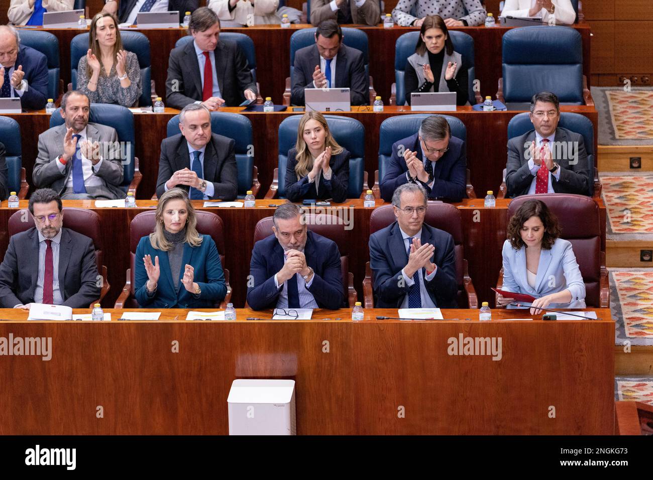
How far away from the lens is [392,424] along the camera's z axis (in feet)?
21.4

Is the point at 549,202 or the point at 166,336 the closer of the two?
the point at 166,336

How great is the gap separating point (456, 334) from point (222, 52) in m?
4.31

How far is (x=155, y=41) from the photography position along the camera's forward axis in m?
11.1

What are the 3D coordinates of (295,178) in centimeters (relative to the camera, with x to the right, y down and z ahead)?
(-14, -27, 860)

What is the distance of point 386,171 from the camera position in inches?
352

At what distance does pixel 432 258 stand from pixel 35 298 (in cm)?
160

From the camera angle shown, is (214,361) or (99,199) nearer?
(214,361)

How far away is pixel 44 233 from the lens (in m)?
7.73

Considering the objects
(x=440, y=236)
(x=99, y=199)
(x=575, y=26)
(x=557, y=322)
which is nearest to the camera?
(x=557, y=322)

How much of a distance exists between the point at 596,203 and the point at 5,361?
2630 millimetres

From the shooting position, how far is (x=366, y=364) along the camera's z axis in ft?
21.2

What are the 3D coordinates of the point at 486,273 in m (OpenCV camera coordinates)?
(0.68, 0.14, 8.30)

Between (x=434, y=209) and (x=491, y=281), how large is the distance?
67cm

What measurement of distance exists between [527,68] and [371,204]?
8.16 ft

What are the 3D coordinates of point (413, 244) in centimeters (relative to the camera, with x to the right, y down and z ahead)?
(32, 2, 718)

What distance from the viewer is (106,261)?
8.45 metres

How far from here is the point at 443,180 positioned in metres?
8.50

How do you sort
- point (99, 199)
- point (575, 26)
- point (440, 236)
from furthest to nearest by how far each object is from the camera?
point (575, 26) > point (99, 199) > point (440, 236)

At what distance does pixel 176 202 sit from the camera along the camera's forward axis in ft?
24.7

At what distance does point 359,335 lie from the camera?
6.45m

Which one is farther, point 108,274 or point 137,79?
point 137,79

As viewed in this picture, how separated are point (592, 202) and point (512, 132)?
1.36m
